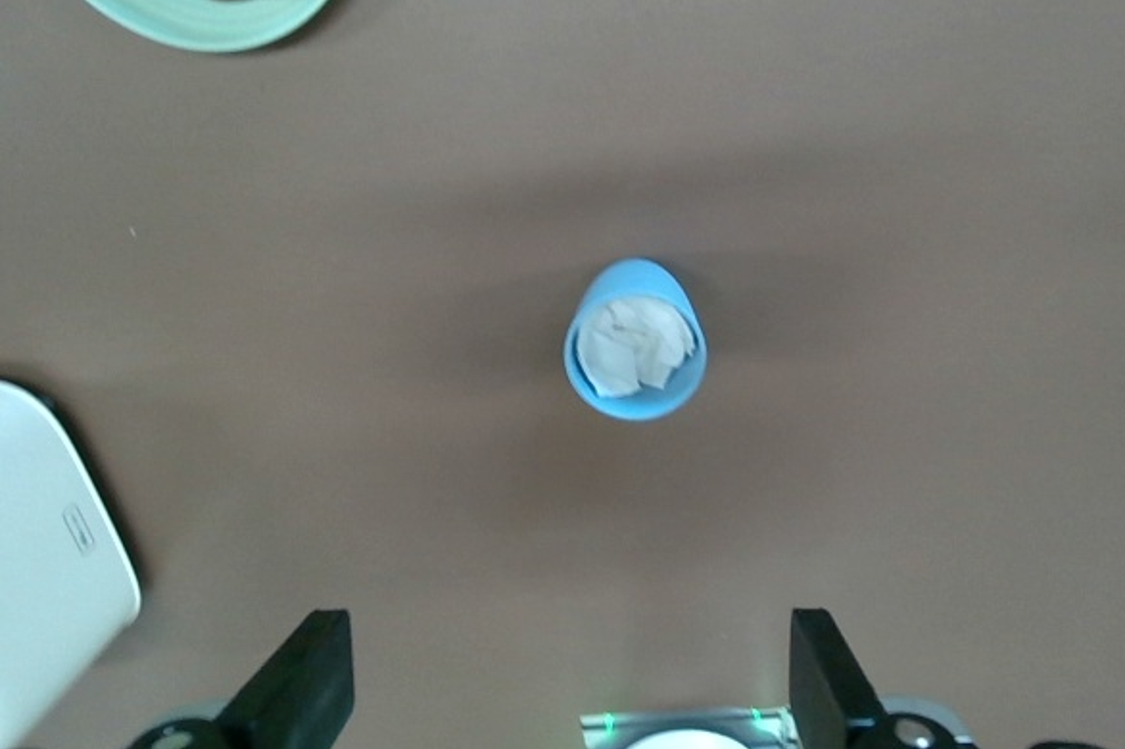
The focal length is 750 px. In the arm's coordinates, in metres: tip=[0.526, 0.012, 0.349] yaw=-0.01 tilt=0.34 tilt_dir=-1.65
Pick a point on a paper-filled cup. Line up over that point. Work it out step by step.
Paper-filled cup: at (634, 296)
Going straight down, the gripper lands at: (615, 211)
Gap right in the image ≈ 0.012 m
Gap up in the image ≈ -0.030 m
Image right, in the arm's axes = (cos(yaw), sin(yaw)) = (cos(-0.01), sin(-0.01)) = (1.000, -0.010)
Image up, in the arm's axes = (-sin(yaw), cos(yaw)) = (0.010, 1.000)
Move = gap right * image right + gap up * image up = 0.012 * (1.000, -0.010) + (-0.030) * (0.010, 1.000) = (0.012, -0.030) m
New position = tip + move = (0.526, 0.012) + (0.012, -0.030) = (0.538, -0.018) m
Length of the move = sqrt(0.012^2 + (-0.030)^2) = 0.032 m
Lined up already (within 0.02 m)? 0.032 >= 0.02, so no
